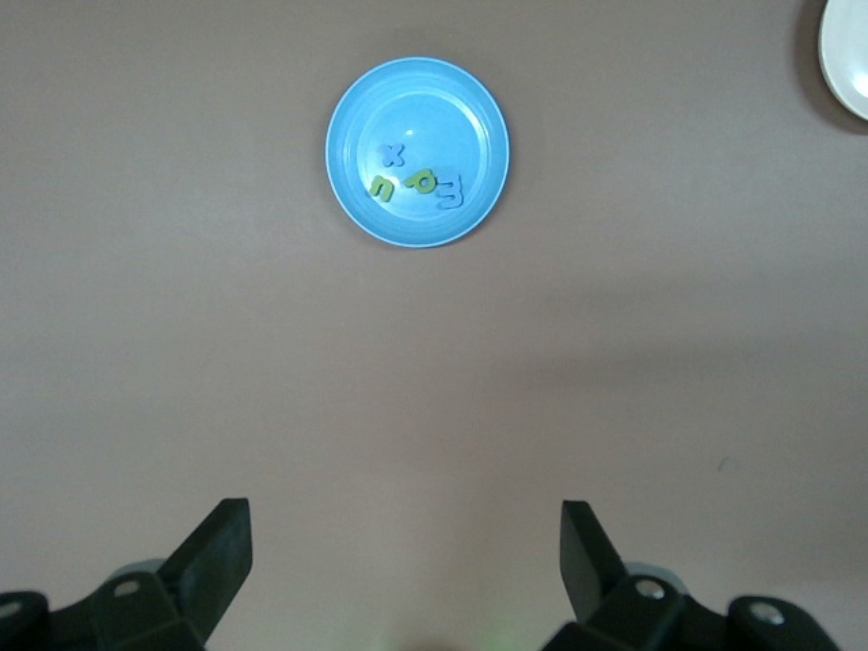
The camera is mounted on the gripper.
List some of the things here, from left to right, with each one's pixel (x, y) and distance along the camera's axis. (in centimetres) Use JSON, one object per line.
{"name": "green letter", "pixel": [383, 187], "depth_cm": 59.1}
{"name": "blue letter", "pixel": [392, 152], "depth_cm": 58.6}
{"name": "blue plate", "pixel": [417, 148], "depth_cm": 58.5}
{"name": "green letter", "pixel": [425, 181], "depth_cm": 59.0}
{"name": "blue letter", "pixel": [449, 186], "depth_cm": 59.0}

